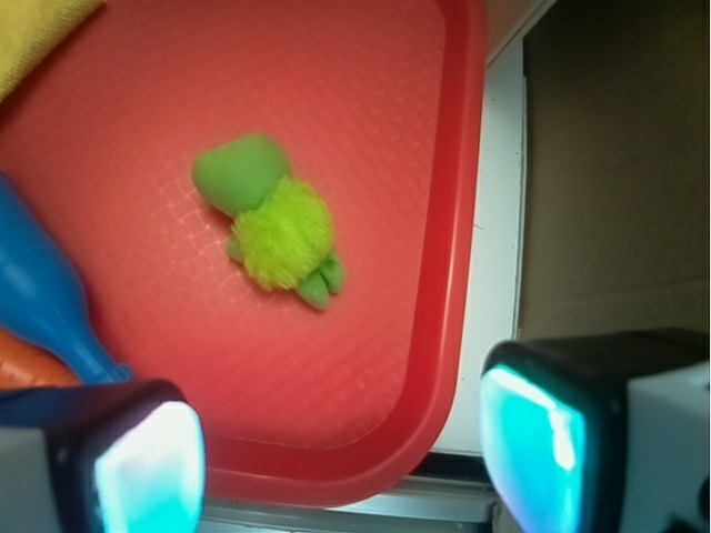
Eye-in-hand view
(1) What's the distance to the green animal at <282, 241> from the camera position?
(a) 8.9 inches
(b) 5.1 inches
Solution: b
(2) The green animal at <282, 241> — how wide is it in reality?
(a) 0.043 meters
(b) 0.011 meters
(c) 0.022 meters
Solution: a
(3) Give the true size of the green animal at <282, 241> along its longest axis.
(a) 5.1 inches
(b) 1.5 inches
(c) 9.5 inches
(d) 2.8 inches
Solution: d
